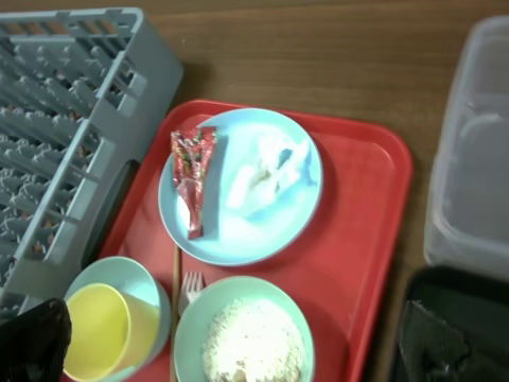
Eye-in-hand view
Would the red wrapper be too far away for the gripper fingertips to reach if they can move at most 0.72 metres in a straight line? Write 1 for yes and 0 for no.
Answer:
0
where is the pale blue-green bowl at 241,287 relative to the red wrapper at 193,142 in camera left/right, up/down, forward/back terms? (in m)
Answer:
right 0.055, down 0.144, back 0.097
